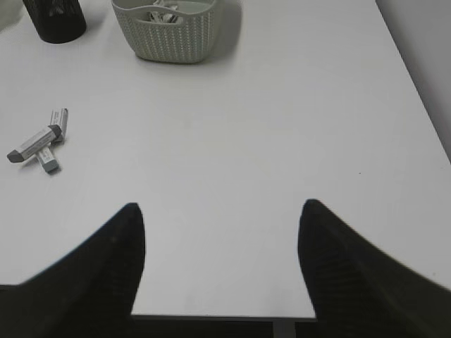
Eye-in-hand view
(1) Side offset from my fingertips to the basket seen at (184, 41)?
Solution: 0.047 m to the left.
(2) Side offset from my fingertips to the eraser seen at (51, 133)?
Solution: 0.199 m to the left.
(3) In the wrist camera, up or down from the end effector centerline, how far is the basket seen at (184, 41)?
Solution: 0.018 m up.
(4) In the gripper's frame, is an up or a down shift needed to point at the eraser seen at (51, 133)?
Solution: Down.
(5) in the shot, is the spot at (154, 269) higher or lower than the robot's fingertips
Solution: Lower.
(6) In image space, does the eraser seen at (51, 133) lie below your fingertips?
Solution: No.
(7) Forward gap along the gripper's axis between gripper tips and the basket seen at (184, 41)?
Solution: 0.412 m.
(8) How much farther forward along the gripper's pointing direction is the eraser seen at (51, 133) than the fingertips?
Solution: 0.293 m.
